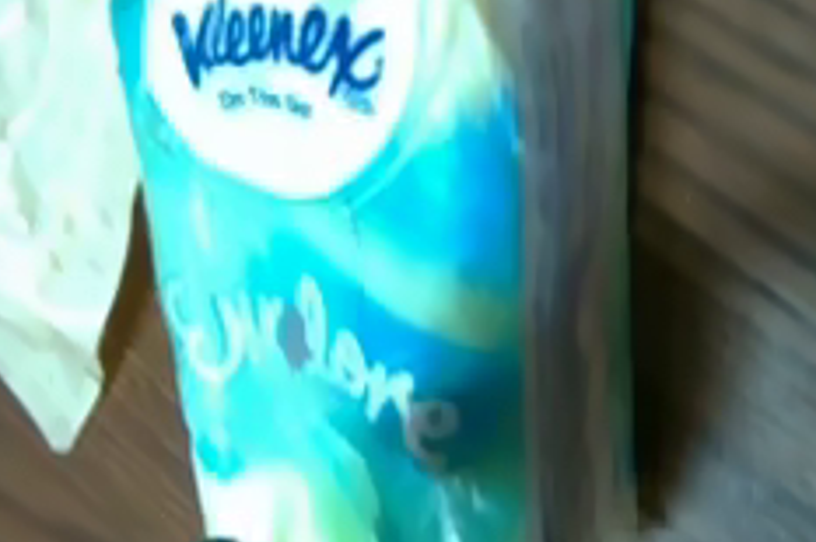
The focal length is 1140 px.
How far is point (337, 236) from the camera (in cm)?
10.3
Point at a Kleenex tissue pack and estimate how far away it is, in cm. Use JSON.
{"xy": [386, 277], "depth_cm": 10.1}
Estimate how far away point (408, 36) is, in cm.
9.4
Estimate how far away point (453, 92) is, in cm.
9.3
